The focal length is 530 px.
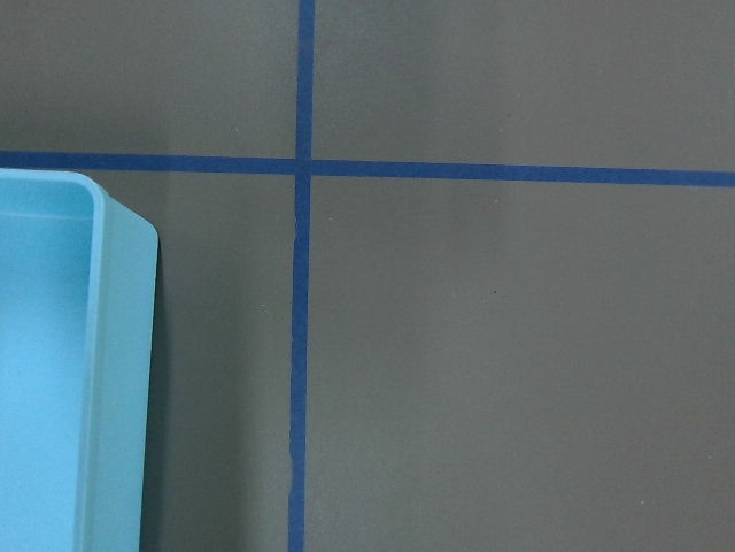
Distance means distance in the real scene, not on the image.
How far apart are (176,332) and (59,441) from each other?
0.09m

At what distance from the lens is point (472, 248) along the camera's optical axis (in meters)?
0.34

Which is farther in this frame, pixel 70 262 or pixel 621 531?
pixel 621 531

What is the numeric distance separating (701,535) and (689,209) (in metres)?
0.22

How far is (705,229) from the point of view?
35.5 centimetres

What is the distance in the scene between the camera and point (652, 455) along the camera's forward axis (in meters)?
0.35

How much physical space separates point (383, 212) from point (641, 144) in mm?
179

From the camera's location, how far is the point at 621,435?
13.75 inches

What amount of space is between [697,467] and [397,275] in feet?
0.78

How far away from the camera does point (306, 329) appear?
0.34 meters

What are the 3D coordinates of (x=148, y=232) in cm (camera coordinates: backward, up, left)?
(-30.8, 2.4, 12.7)

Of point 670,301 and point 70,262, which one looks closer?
point 70,262

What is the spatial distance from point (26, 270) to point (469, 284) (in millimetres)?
274

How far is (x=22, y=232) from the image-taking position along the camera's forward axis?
32.1 centimetres

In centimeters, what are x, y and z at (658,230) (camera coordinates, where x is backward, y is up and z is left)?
(-35.3, 2.9, -19.4)

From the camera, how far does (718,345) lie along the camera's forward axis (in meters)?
0.35

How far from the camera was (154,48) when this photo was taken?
0.33m

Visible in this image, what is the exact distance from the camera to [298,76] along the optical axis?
339 mm

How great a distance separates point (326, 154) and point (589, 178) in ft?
0.57

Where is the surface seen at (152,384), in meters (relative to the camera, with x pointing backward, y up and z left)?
(-0.330, -0.069, 0.134)
